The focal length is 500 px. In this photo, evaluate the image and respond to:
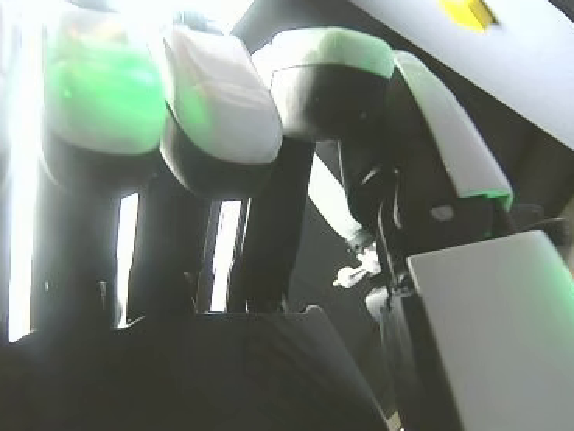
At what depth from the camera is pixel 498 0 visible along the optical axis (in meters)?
0.508

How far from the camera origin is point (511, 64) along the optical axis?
64.0 cm

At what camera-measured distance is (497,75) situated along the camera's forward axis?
27.83 inches

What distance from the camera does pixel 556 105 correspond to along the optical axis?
660mm

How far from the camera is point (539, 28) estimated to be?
1.656ft

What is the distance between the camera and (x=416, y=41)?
0.812m

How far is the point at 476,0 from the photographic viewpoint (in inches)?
20.89

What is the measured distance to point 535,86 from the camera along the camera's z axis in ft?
2.130

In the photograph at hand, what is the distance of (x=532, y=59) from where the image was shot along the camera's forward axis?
1.916ft
